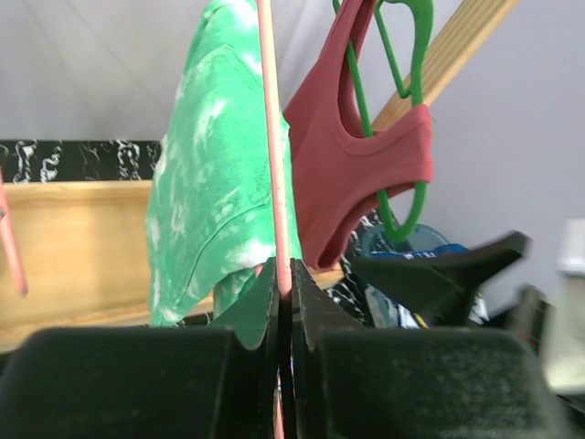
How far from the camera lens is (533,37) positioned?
0.623 meters

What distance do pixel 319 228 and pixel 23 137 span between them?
55.8cm

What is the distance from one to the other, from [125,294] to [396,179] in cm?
44.4

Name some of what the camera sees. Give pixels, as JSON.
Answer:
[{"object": "green plastic hanger", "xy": [407, 110]}]

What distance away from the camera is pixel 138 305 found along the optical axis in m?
0.517

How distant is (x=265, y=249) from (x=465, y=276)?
13.7cm

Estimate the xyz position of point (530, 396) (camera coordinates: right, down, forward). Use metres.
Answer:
(0.020, 0.015, 0.030)

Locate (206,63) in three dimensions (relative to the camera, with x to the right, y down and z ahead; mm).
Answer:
(-59, -107, 238)

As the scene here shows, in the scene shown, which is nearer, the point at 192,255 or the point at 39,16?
the point at 192,255

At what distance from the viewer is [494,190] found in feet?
2.309

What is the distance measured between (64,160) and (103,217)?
0.465ft

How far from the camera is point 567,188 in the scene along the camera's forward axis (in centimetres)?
60.0

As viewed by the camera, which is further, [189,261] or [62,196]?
[62,196]

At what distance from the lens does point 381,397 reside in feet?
0.122

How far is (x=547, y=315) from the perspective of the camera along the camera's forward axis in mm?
183

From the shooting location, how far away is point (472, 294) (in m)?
0.237

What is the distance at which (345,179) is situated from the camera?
1.429 ft

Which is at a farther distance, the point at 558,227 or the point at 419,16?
the point at 558,227
